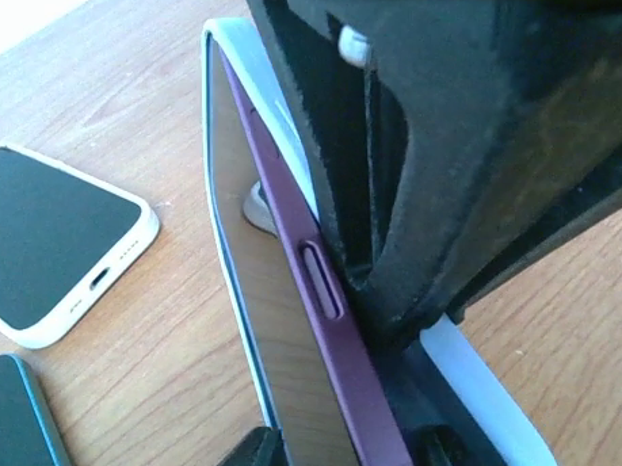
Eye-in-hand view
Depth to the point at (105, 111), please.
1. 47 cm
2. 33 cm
2. 33 cm
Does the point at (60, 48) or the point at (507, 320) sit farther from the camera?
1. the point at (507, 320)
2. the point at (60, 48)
2. the point at (60, 48)
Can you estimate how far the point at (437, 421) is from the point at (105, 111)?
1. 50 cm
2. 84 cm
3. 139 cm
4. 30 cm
4. 30 cm
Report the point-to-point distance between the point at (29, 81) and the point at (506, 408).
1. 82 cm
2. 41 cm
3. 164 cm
2. 41 cm
